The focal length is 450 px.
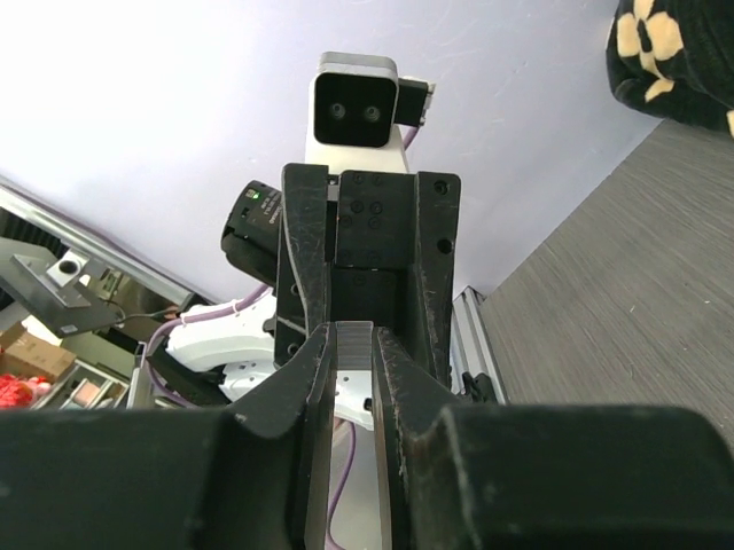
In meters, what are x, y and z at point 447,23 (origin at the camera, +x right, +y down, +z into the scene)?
(0.111, -0.326, 0.568)

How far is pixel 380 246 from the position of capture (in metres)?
0.225

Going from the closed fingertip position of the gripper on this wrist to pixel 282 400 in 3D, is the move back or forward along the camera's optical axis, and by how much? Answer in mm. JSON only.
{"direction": "back", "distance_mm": 66}

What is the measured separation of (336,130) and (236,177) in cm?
47.4

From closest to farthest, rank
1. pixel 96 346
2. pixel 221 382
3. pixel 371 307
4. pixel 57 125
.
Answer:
pixel 371 307, pixel 221 382, pixel 57 125, pixel 96 346

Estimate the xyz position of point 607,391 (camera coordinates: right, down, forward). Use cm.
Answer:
(22.7, 10.3, 41.2)

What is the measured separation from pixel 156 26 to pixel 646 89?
606mm

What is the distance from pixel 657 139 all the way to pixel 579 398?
0.344 metres

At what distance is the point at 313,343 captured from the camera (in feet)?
0.404

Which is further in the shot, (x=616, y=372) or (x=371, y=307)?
(x=616, y=372)

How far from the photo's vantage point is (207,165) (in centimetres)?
67.2

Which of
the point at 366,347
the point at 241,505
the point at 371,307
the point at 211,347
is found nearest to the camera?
the point at 241,505

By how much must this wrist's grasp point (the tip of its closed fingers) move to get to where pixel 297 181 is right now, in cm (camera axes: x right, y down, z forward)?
(-2.8, -6.5, 6.4)

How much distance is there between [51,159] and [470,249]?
0.664 m

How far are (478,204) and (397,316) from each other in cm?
50.5

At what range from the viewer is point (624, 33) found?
0.499 meters

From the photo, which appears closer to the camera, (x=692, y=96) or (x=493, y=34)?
(x=692, y=96)

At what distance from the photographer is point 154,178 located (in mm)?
686

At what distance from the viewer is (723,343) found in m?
0.345

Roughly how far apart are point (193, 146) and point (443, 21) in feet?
1.264

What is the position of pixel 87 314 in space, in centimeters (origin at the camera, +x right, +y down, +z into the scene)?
(-45.1, 5.7, 73.9)

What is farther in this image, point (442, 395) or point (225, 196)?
point (225, 196)

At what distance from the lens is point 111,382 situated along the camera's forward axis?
3.611 m

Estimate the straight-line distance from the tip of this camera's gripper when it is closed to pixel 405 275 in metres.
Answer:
0.080

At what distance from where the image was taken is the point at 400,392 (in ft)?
0.288

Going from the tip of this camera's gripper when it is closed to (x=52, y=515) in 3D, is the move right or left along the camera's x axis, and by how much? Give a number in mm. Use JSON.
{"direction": "left", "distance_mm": 18}

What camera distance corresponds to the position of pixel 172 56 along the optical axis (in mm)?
600
